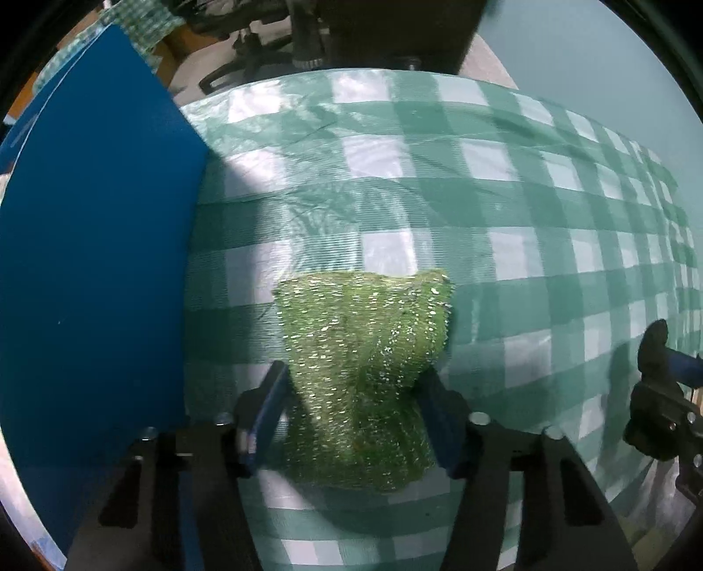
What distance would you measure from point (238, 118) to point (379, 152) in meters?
0.088

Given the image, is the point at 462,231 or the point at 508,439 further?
the point at 462,231

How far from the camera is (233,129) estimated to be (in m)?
0.126

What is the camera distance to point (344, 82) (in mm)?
128

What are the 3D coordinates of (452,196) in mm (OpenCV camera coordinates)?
(51, -50, 123)

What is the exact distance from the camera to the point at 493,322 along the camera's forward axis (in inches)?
4.64

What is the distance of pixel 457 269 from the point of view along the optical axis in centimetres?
12.0

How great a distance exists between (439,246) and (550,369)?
9.4cm

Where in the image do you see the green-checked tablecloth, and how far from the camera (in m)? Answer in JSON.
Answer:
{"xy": [505, 211], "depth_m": 0.123}

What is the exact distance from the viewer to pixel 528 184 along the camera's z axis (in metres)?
0.124

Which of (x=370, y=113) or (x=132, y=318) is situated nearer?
(x=132, y=318)

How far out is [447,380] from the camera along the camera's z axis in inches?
4.55

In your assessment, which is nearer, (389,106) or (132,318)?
(132,318)

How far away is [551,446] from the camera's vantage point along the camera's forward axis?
0.052 m

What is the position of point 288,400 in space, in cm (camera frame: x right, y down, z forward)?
(-2.5, 4.2, 10.2)

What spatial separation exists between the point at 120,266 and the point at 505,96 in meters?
0.238

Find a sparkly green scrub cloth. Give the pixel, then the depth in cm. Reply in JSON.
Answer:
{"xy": [364, 346], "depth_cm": 9.8}

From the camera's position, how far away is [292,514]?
0.108 m

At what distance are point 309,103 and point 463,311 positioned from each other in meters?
0.142
